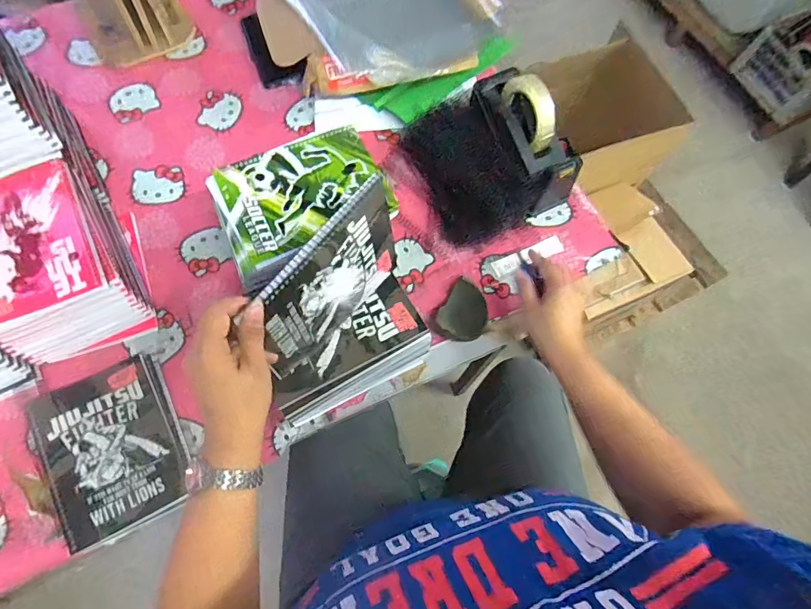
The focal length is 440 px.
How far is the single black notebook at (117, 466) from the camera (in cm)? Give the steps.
Opposite edges: (82, 378), (136, 525)
Real span ≈ 19.6 cm
Apparent span = √((136 - 82)² + (525 - 378)²) = 157 px
Depth = focal length × real span / apparent span = 440 × 19.6 / 157 = 54.9 cm
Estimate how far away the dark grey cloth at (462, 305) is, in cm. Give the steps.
Opposite edges: (479, 288), (450, 339)
Real span ≈ 8.3 cm
Apparent span = √((479 - 450)² + (339 - 288)²) = 59 px
Depth = focal length × real span / apparent span = 440 × 8.3 / 59 = 61.9 cm
